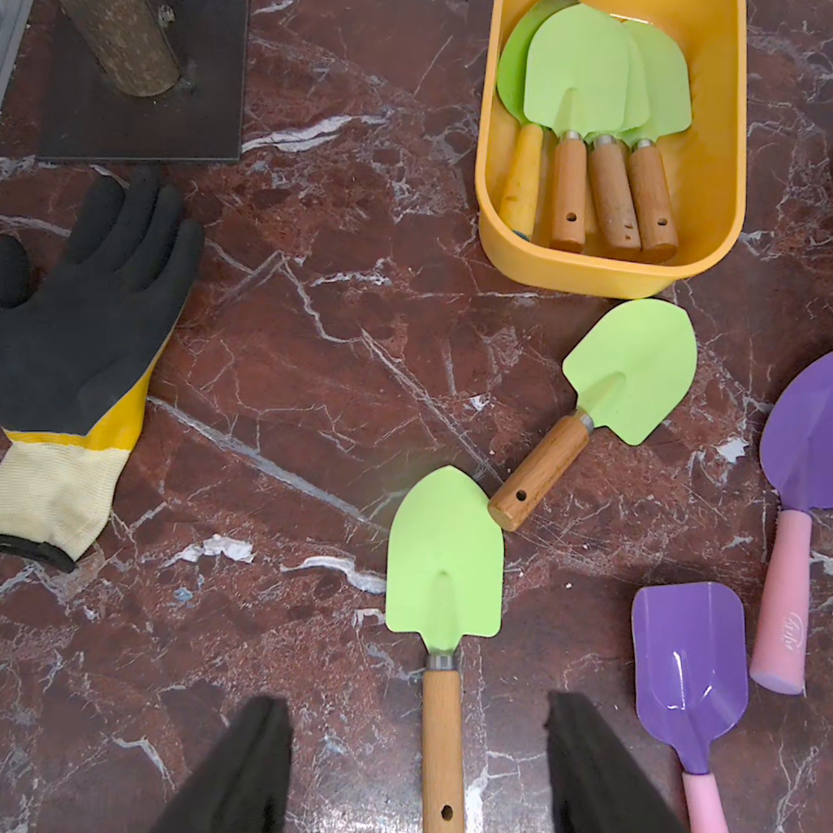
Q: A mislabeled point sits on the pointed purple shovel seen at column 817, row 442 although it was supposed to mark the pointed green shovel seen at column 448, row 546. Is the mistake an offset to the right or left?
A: right
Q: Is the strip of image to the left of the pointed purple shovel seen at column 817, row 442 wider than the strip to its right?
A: yes
